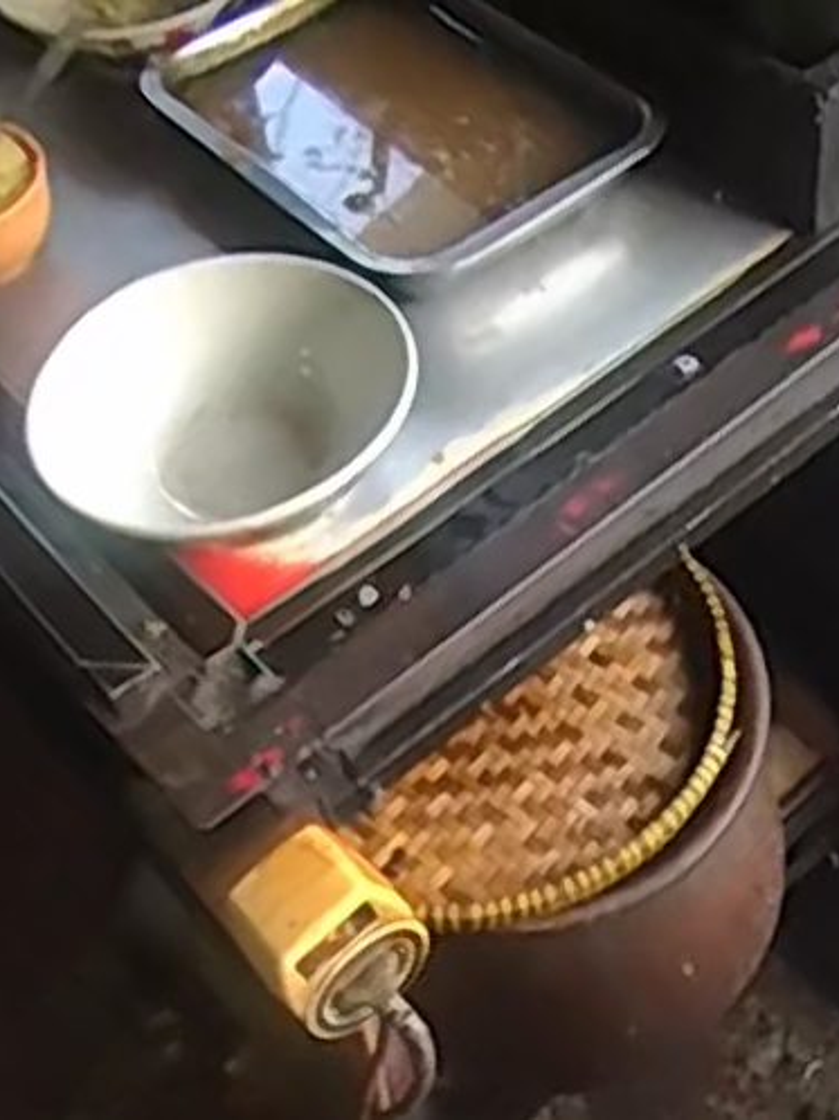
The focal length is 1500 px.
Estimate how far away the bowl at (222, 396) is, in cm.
63.3
